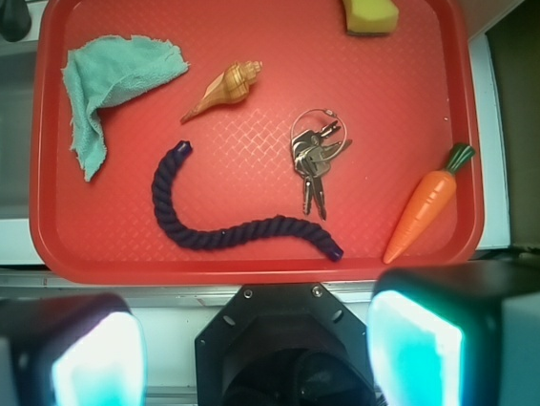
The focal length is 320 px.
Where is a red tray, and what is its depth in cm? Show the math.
Position in the image: (400, 88)
Edge pixels: (33, 127), (475, 127)
Size in pixels = 475 − 33 = 442 px
True size ≈ 41.6 cm
Depth = focal length × true size ÷ size in pixels = 320 × 41.6 ÷ 442 = 30.1 cm
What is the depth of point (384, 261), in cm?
28.3
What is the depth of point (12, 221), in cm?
29.0
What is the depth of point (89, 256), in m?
0.285
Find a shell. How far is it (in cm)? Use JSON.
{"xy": [230, 88], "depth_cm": 27.0}
